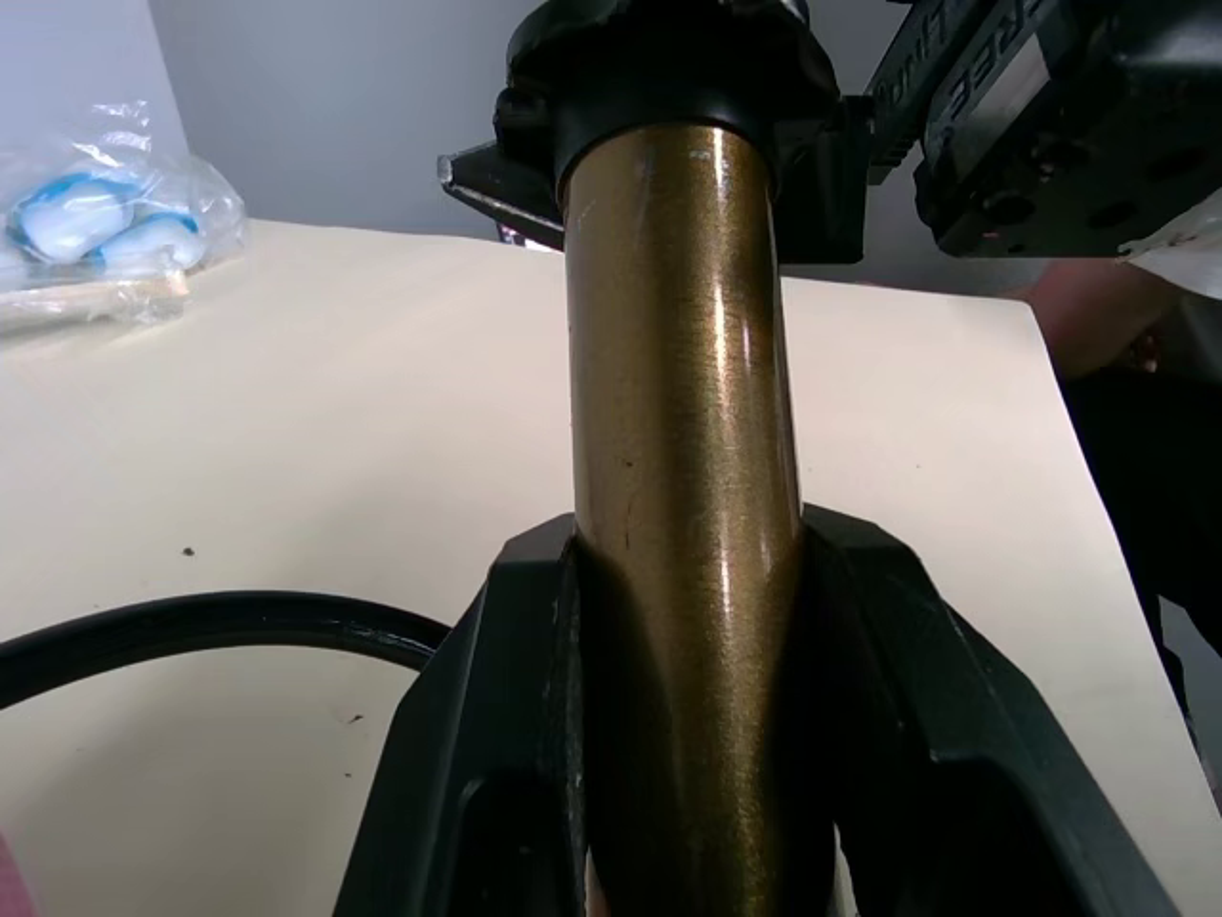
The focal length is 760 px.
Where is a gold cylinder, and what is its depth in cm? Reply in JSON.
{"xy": [684, 472], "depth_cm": 7.7}
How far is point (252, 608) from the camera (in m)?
0.118
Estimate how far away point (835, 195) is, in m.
0.125
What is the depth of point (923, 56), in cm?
11.9
